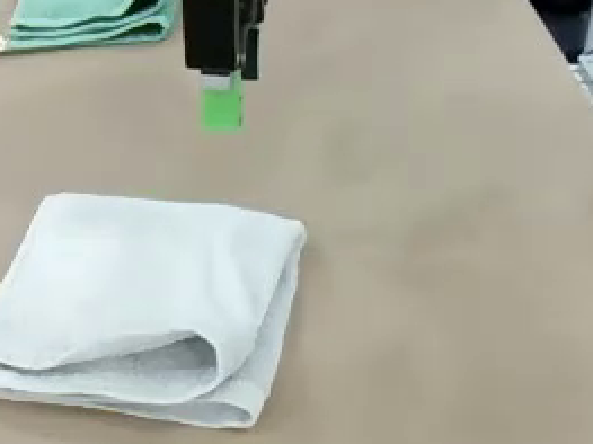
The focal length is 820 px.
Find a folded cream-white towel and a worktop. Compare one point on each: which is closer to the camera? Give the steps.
Folded cream-white towel: at (129, 314), depth: about 51.1 cm
Worktop: at (454, 431), depth: about 43.9 cm
Depths: 43.9 < 51.1
Answer: worktop
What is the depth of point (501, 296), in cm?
50.7
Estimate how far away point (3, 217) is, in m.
0.589
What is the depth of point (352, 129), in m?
0.641
